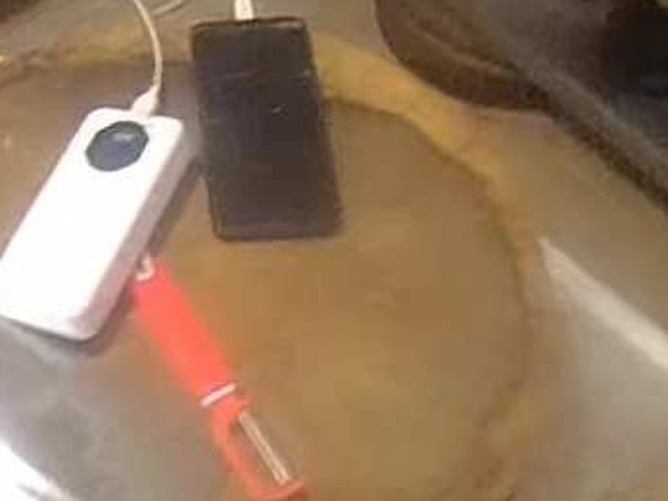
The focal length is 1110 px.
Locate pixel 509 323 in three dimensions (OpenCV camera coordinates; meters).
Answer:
(0.098, 0.042, 0.672)

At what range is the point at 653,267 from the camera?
185.4cm

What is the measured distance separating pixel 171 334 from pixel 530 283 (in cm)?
21.4

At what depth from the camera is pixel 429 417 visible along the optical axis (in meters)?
0.64

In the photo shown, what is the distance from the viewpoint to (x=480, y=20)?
6.223 ft

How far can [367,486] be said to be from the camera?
0.61 m

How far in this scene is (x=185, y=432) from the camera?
1.979 feet

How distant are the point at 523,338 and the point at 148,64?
11.69 inches

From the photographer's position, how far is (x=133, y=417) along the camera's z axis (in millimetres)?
607

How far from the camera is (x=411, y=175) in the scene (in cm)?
71.3

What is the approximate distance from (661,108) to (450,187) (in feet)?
3.56

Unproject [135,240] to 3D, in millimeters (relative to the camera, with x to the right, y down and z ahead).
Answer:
(-117, -6, 648)

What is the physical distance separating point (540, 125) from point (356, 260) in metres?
1.30

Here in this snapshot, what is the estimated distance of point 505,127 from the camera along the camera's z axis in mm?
1986

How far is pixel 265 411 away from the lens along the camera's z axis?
0.63 m

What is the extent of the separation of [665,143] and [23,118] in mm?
1222

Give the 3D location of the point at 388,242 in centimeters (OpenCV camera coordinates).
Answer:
(3.1, -0.4, 69.0)
